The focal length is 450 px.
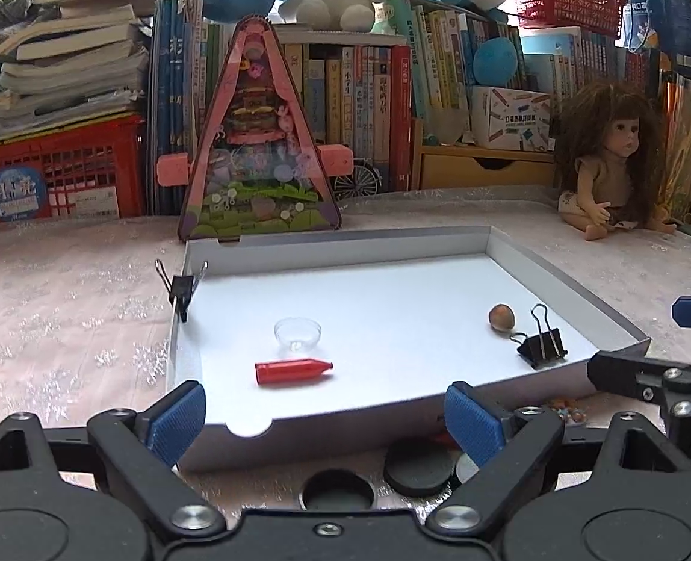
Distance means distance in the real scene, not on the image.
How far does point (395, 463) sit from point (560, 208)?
54.8 cm

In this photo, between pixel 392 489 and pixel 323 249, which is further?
pixel 323 249

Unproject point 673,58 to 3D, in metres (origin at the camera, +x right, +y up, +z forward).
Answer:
(0.659, 0.439, 0.633)

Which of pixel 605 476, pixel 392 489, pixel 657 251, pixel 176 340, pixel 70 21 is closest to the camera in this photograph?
pixel 605 476

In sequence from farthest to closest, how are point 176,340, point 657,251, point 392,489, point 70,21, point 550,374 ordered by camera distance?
point 657,251 → point 70,21 → point 176,340 → point 550,374 → point 392,489

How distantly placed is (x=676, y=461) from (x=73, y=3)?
0.725m

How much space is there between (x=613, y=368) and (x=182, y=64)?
1.813 feet

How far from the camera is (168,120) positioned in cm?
52.2

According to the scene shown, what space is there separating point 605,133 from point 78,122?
71.8 centimetres

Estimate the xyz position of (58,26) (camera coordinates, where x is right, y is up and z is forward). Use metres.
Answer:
(-0.349, 0.314, 0.403)

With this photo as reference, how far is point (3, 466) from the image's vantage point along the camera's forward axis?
6.9 cm

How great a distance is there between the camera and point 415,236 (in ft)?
1.422

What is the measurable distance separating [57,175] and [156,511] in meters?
0.582

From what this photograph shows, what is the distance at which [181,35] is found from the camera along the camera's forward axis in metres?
0.476

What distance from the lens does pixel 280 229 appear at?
50.6 centimetres

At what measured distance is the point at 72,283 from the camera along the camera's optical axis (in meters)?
0.366

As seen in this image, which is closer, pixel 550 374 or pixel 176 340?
pixel 550 374

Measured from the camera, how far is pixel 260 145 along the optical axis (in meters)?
0.478

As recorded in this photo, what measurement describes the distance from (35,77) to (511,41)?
0.716m

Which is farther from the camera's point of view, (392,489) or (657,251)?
(657,251)

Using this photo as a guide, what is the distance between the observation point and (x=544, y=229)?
1.856ft

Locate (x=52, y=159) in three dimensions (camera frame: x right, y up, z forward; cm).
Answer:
(-38.0, 15.9, 47.9)

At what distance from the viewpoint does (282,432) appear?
7.58 inches
